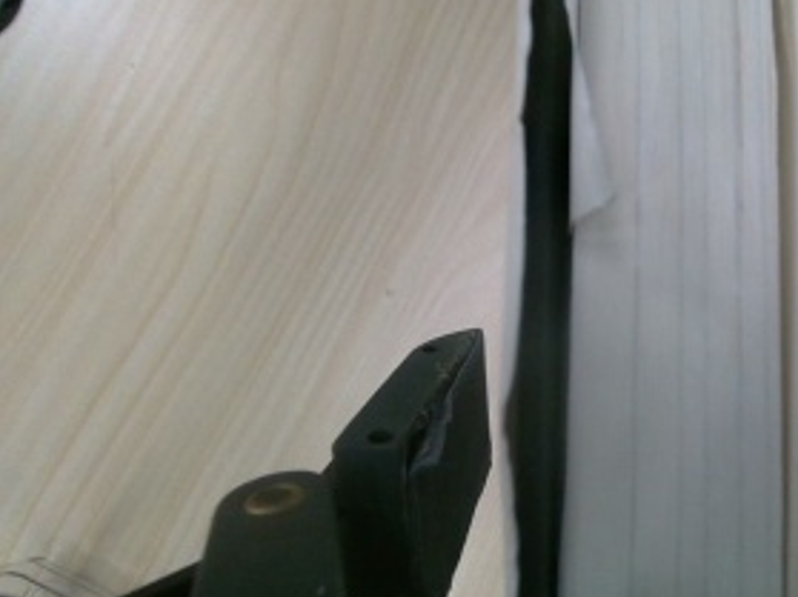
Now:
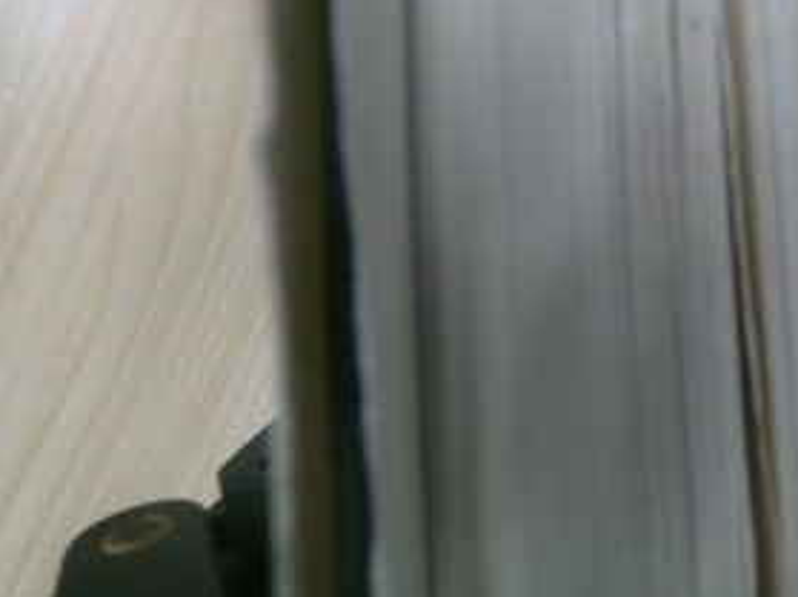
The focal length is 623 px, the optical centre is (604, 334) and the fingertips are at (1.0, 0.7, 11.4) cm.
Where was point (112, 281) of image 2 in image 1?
[197, 232]
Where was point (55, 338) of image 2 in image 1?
[142, 279]
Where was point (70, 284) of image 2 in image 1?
[160, 233]
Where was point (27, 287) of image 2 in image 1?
[123, 234]
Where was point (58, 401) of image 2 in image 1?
[137, 335]
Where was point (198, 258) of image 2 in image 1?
[273, 216]
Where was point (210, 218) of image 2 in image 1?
[287, 182]
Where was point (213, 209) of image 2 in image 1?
[290, 175]
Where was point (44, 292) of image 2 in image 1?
[137, 239]
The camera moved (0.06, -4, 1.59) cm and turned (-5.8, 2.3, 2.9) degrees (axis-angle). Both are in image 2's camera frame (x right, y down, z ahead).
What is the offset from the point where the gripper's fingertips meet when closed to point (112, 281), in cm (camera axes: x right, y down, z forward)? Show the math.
In image 1: (197, 232)
Lens distortion: small
Corrected for the turn = (197, 232) rotated by (5.8, -2.3, -2.9) degrees = (145, 185)
Shift in y = 185 - 281 = -96 px
Pixels from centre = 185 - 334 = -149 px
Depth = (focal length × move down - pixels from centre × move ahead) / shift = (623 × (-4) - (-149) × 1.59) / (-96) = (-2492 - (-236.91)) / (-96) = -2255.09 / (-96) = 23.5 cm
Right of the camera ≈ -18.8 cm
Down from the camera ≈ -2.0 cm
Offset = (right, down, depth) - fingertips = (-18.8, -2.0, 23.5) - (1.0, 0.7, 11.4) = (-19.8, -2.7, 12.1) cm
Between the fingers? no
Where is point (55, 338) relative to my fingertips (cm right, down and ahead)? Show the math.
In image 1: (142, 279)
Lens distortion: small
Corrected for the turn = (142, 279) rotated by (5.8, -2.3, -2.9) degrees = (92, 237)
Shift in y = 237 - 338 = -101 px
Pixels from centre = 237 - 334 = -97 px
Depth = (focal length × move down - pixels from centre × move ahead) / shift = (623 × (-4) - (-97) × 1.59) / (-101) = (-2492 - (-154.23)) / (-101) = -2337.77 / (-101) = 23.1 cm
Right of the camera ≈ -20.6 cm
Down from the camera ≈ 0.1 cm
Offset = (right, down, depth) - fingertips = (-20.6, 0.1, 23.1) - (1.0, 0.7, 11.4) = (-21.6, -0.6, 11.7) cm
Between the fingers? no
